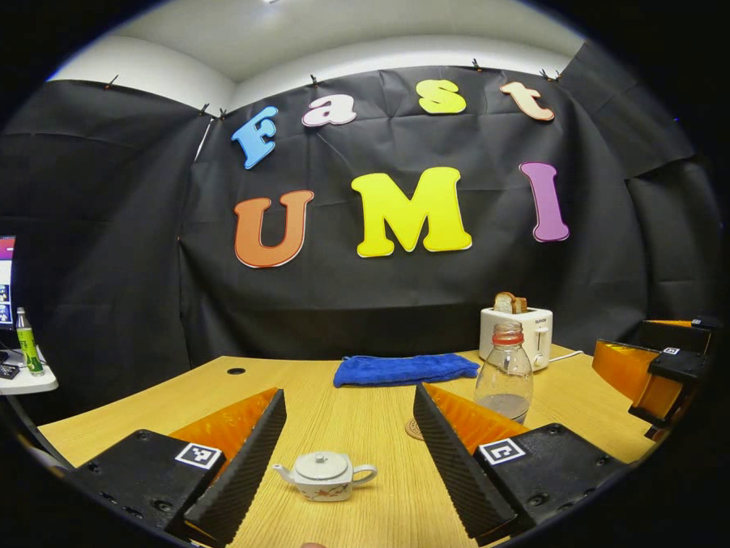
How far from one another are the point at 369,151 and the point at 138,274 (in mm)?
911

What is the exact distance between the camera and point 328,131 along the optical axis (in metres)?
0.822

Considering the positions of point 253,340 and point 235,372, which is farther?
point 253,340

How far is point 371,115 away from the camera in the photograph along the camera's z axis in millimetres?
803

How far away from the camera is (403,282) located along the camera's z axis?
2.334 feet

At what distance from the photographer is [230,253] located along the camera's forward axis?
2.646 feet

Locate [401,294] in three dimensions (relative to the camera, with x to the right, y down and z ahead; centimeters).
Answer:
(10.1, 6.4, 70.6)

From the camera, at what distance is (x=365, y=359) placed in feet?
2.153

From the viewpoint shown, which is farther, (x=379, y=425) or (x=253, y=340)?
(x=253, y=340)

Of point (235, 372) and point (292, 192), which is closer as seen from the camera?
point (235, 372)

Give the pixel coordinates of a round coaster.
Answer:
(413,429)

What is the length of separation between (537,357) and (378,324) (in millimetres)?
432

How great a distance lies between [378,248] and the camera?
738 mm

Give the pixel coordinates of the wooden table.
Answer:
[362, 417]

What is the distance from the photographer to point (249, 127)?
2.957ft

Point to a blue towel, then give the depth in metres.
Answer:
(404, 368), 0.558 metres

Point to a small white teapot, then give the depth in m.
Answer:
[325,476], 0.155 m

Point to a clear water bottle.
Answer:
(504, 377)

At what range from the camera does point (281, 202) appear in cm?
82.8

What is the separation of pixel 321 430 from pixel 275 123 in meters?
1.195

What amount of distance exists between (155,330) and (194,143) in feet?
3.042

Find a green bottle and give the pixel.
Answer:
(27,341)

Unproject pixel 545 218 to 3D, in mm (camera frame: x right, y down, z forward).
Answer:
(574, -205, 661)
